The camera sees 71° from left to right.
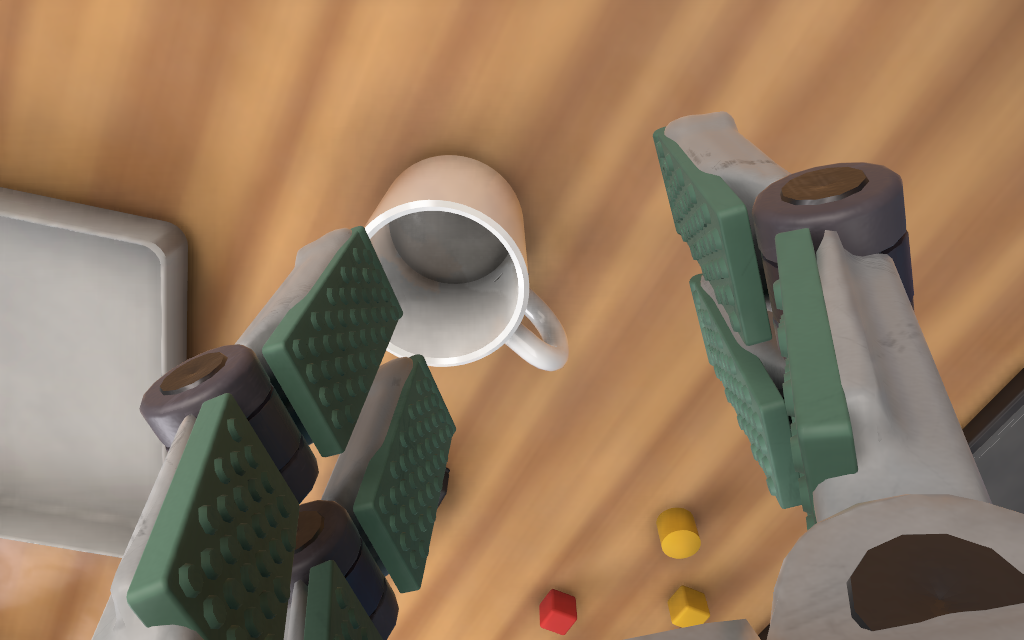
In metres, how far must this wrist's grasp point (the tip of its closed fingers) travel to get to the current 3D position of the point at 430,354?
0.165

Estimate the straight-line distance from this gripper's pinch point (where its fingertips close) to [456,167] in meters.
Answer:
0.184

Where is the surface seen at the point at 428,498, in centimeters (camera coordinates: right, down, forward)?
(-1.6, 3.3, 13.3)

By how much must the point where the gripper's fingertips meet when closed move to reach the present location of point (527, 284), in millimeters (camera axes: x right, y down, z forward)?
(0, -16, 142)

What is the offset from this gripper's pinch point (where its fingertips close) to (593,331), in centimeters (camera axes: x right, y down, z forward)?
(3.5, 0.3, 23.4)

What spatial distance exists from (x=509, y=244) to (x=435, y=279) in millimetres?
89

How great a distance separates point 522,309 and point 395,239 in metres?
0.089

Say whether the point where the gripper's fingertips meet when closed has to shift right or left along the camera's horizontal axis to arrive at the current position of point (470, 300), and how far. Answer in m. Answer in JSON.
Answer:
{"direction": "left", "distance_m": 0.025}

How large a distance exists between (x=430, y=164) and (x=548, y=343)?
0.092 meters

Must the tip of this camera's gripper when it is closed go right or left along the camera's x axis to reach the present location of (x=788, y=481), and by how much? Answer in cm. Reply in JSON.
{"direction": "right", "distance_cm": 3.5}

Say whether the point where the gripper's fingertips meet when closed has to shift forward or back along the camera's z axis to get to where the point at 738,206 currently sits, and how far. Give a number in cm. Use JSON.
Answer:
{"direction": "back", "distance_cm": 4.2}

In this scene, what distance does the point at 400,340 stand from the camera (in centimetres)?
29.0

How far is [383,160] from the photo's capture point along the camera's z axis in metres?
0.323

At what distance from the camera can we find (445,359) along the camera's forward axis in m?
0.287

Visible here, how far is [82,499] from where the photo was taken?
0.415 metres

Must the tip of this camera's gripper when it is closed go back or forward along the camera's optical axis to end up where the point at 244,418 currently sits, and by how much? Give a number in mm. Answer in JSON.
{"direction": "back", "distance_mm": 38}

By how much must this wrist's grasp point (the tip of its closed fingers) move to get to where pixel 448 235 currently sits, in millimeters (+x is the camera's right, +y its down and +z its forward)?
(-35, -42, 204)

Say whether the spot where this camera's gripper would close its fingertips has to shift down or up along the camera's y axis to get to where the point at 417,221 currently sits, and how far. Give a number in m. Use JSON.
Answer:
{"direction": "up", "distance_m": 0.048}

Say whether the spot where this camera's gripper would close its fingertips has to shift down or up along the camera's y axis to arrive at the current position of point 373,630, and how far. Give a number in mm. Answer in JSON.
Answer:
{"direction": "down", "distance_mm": 44}

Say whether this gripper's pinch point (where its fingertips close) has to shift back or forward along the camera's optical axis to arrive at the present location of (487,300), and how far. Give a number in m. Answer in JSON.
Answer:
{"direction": "forward", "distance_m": 0.189}
